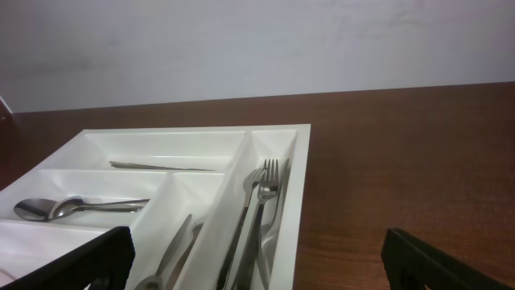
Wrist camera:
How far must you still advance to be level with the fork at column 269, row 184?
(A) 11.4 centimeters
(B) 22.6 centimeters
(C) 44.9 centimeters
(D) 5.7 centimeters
(B) 22.6 centimeters
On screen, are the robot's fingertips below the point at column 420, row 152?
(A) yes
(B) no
(A) yes
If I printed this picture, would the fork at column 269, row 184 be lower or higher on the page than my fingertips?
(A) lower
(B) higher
(B) higher
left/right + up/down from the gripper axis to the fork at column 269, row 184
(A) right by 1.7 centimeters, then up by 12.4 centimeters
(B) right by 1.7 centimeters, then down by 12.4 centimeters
(B) right by 1.7 centimeters, then down by 12.4 centimeters
